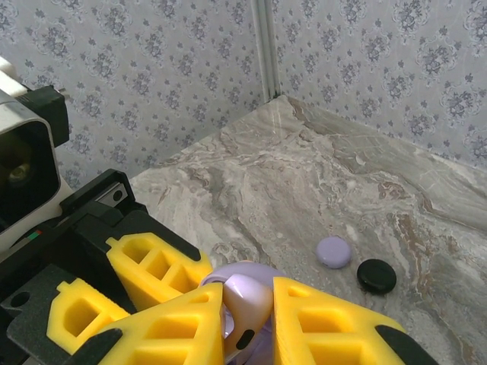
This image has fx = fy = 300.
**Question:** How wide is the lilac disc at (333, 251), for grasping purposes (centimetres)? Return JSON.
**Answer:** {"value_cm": 4.9}

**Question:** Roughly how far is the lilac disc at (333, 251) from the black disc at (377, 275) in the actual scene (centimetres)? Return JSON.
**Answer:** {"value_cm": 6.5}

